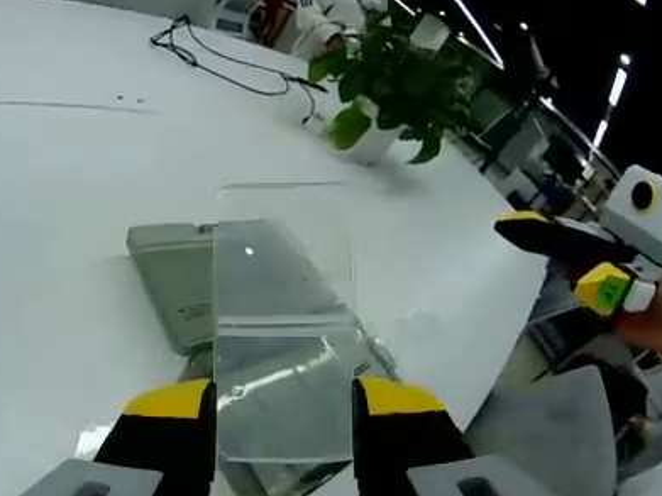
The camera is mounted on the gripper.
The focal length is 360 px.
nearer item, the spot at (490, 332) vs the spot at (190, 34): The spot at (490, 332).
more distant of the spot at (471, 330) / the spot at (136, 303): The spot at (471, 330).
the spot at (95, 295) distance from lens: 22.5 cm.
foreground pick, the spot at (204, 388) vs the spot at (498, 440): The spot at (204, 388).
